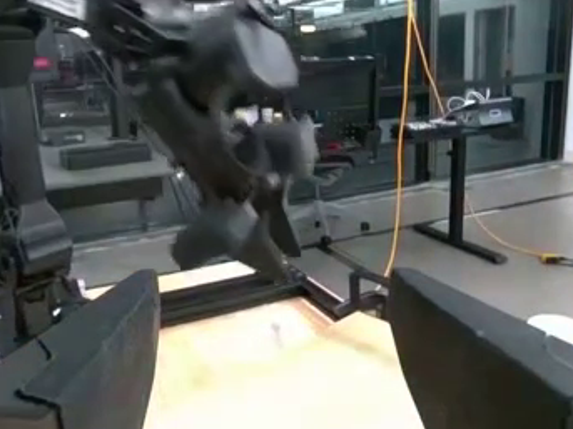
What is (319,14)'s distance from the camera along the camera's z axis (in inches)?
163.79

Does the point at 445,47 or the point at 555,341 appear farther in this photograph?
the point at 445,47

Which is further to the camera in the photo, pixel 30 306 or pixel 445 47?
pixel 445 47

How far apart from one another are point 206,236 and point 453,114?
3.133 metres

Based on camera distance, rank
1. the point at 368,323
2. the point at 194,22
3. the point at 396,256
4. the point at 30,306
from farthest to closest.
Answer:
the point at 396,256
the point at 30,306
the point at 194,22
the point at 368,323

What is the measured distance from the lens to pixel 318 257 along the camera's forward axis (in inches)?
137.15

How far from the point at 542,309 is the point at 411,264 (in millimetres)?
787

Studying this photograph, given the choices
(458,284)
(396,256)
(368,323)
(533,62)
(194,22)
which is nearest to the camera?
(368,323)

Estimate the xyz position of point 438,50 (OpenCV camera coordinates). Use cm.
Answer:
(131.5, -143.7, 482.6)

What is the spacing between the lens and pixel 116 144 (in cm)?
124.5

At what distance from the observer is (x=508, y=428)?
0.237 feet

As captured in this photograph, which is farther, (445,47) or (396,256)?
(445,47)

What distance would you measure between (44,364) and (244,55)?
1.234 ft

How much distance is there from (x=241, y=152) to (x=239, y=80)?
0.075 meters

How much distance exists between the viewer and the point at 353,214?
4.251 metres

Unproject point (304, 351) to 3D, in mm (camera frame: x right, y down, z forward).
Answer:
(12, 95, 381)

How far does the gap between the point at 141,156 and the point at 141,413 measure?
119.3cm

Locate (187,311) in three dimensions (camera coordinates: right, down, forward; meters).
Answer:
(-0.140, 0.136, 0.754)

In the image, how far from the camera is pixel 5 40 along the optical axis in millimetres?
541

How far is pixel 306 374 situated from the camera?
355 millimetres

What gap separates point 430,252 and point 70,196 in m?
2.842

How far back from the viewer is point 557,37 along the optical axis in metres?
5.335

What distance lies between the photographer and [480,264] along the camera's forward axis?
3358 mm
